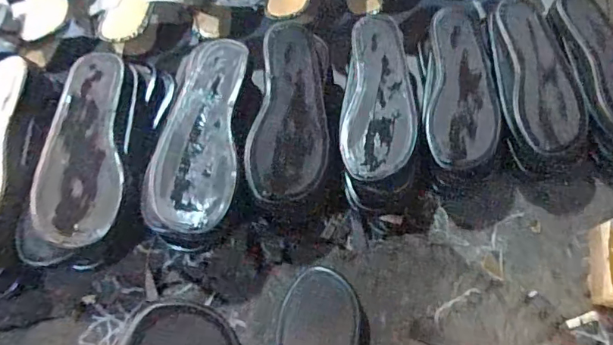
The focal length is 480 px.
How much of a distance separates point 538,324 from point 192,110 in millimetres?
466

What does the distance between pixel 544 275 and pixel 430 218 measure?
0.158 meters

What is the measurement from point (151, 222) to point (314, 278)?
187 millimetres

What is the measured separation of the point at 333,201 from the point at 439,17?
11.38 inches

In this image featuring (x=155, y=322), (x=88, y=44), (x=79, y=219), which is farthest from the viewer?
(x=88, y=44)

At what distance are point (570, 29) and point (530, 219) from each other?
0.855 feet

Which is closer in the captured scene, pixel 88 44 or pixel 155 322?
pixel 155 322

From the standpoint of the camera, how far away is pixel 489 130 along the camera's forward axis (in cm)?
54.4

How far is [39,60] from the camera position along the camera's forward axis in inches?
28.05

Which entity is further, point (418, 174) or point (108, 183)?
point (418, 174)

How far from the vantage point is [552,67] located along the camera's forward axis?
563 mm

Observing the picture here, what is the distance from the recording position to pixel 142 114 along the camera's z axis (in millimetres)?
621

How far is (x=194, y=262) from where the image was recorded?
602 millimetres

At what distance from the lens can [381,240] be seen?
60.4 cm

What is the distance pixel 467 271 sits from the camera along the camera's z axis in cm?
56.2

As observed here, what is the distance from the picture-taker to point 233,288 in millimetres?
598

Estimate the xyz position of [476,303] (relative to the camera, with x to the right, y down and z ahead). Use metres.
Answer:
(0.204, 0.154, 0.554)

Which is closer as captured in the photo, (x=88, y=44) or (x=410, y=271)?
(x=410, y=271)

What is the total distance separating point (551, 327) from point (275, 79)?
1.417ft

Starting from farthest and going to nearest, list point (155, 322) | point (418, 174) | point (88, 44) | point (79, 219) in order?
point (88, 44), point (418, 174), point (79, 219), point (155, 322)

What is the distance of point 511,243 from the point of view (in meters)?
0.591

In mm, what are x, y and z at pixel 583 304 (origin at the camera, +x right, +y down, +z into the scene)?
(338, 162, 550)

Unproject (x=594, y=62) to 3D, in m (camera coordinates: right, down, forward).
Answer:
(0.373, -0.142, 0.559)
